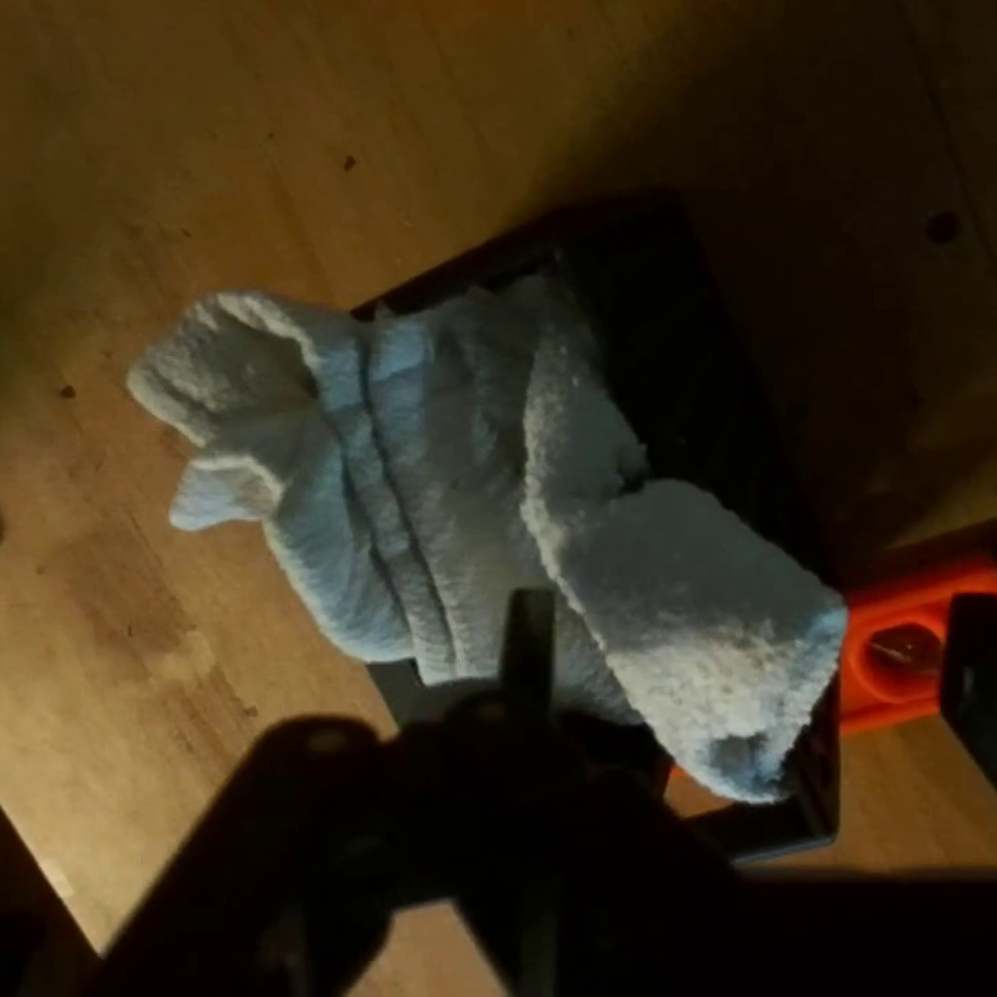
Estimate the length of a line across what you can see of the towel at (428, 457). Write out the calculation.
Real size ≈ 12.6 cm
Opposite edges: (146, 351), (844, 614)
Apparent size = sqrt((844 - 146)^2 + (614 - 351)^2) = 746 px
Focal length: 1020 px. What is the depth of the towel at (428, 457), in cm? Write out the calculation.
Depth = focal length * real size / apparent size = 1020 * 12.6 / 746 = 17.2 cm
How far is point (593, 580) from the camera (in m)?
0.15
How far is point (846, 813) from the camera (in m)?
0.35
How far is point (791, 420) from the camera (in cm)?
30.9
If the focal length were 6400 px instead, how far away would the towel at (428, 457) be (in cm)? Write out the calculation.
Depth = focal length * real size / apparent size = 6400 * 12.6 / 746 = 108.1 cm
